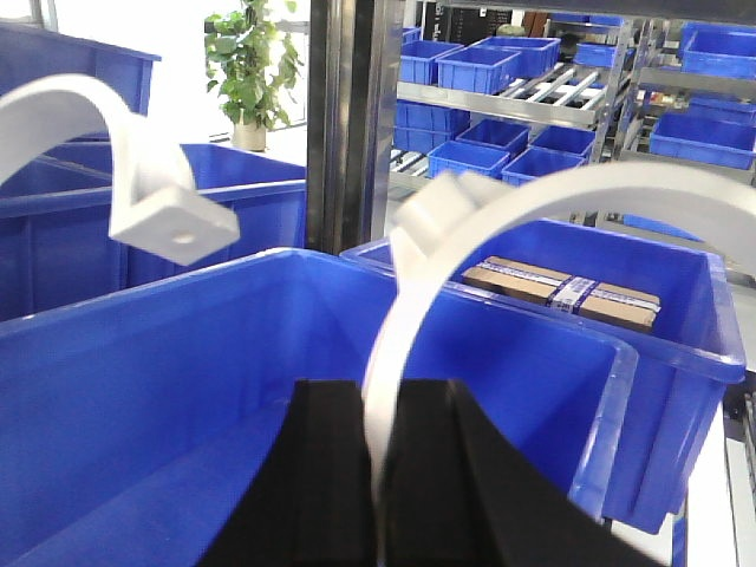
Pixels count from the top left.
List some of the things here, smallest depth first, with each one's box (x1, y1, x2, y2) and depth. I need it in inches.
- large blue plastic bin: [0, 250, 637, 567]; 17.0 in
- large blue plastic bin: [343, 220, 745, 533]; 17.7 in
- large blue plastic bin: [0, 143, 306, 320]; 23.0 in
- brown cardboard box: [463, 256, 660, 333]; 30.4 in
- large blue plastic bin: [0, 22, 161, 115]; 38.0 in

